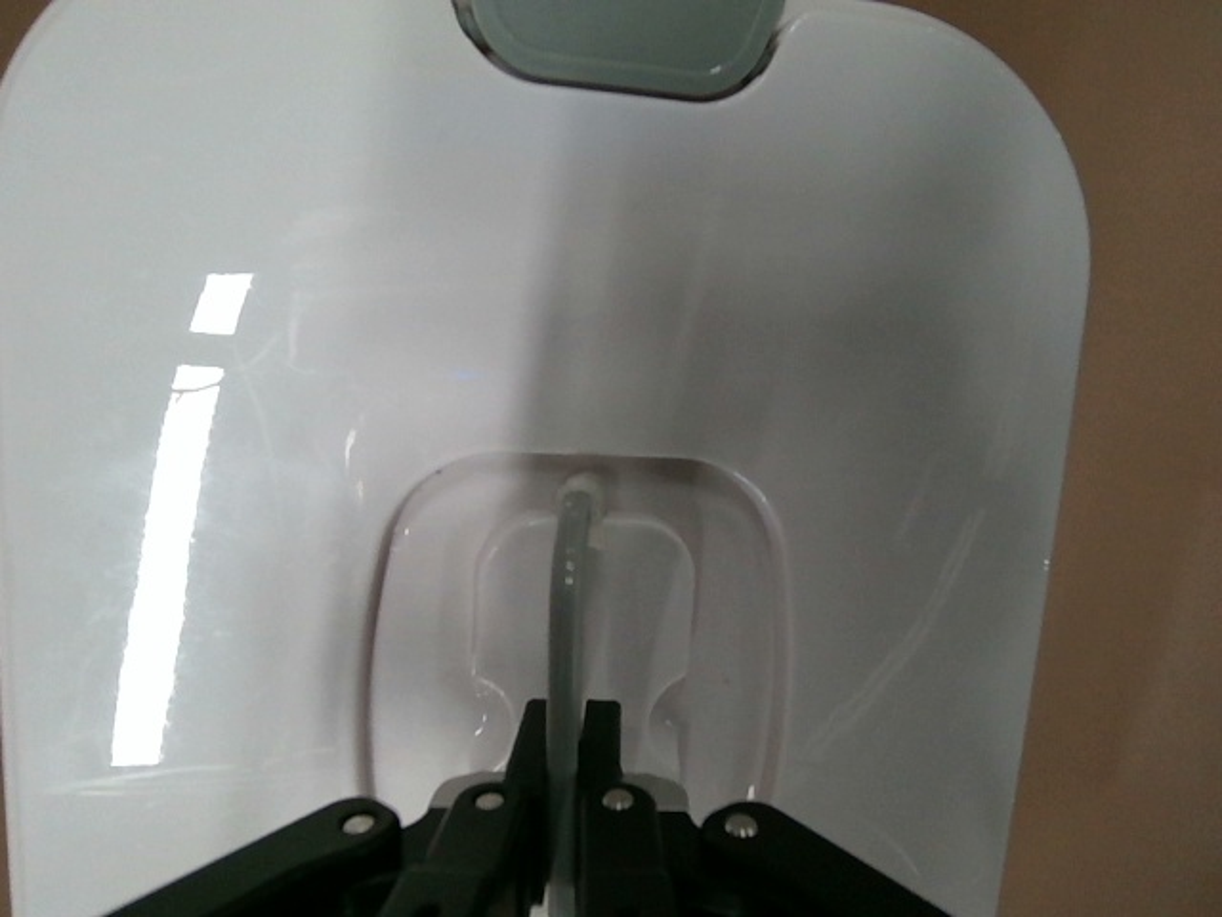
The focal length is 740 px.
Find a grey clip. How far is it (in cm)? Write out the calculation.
Position in the image: (615, 42)
Edge pixels: (480, 50), (772, 50)
Size in the image = 772 − 480 = 292 px
Actual size ≈ 7.0 cm
Distance = focal length × actual size ÷ size in the image = 740 × 7.0 ÷ 292 = 17.7 cm
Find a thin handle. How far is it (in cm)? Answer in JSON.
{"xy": [569, 593], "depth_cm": 17.3}
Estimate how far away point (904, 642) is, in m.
0.21
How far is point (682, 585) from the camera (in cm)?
19.4
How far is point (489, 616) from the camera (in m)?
0.19
